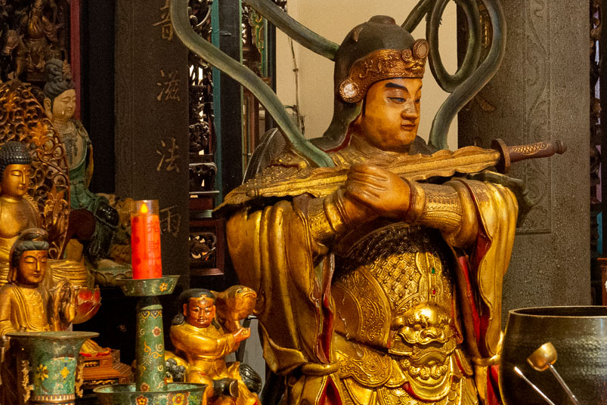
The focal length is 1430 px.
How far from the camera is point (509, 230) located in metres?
3.60

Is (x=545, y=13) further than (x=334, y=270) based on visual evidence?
Yes

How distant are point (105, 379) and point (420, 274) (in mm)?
844

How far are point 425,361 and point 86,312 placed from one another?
2.87 feet

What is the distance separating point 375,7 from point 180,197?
4.26 m

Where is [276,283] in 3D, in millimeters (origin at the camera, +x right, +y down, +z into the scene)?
(-66, 199, 3499)

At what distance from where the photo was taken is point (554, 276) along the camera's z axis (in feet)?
14.9

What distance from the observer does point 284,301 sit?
349 centimetres

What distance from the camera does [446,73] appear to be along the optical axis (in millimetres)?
3911

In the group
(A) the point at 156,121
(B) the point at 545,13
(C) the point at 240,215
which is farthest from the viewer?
(A) the point at 156,121

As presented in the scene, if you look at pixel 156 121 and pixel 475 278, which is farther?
pixel 156 121

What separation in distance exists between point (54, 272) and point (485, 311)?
114cm

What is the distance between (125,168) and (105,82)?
4.08 ft

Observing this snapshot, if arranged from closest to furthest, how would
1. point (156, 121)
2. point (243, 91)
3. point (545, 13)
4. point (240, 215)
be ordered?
point (240, 215) → point (545, 13) → point (156, 121) → point (243, 91)

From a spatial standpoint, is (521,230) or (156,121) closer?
(521,230)

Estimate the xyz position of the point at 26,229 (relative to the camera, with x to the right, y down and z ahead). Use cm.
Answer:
(-58, 6, 300)

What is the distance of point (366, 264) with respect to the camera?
3610mm

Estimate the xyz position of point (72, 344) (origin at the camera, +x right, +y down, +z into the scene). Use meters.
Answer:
(-0.42, 0.26, 2.59)

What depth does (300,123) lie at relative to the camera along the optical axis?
9.06 meters

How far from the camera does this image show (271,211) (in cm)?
351

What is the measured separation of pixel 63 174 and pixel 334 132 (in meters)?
0.79

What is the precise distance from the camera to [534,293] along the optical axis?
453 cm

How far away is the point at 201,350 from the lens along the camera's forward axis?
2.97 m
